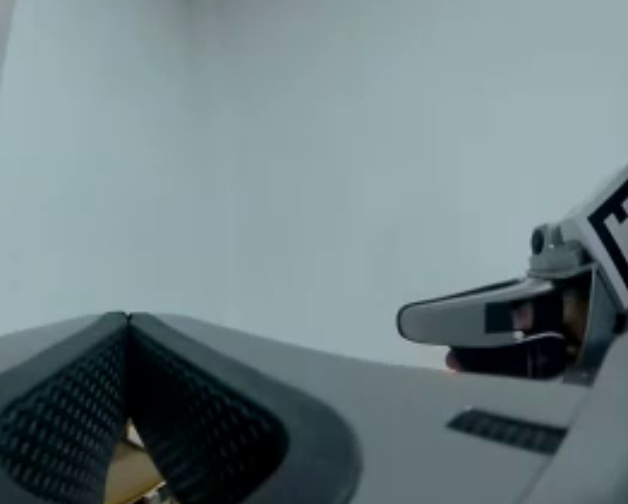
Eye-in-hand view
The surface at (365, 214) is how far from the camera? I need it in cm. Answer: 150.2 cm.
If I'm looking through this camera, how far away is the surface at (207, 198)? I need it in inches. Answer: 65.3 in.
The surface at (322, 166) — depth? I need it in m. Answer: 1.534 m.
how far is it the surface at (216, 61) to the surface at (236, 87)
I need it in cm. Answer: 18.2 cm.
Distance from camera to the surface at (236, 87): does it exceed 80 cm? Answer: Yes.
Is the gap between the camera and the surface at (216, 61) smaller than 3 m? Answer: Yes.
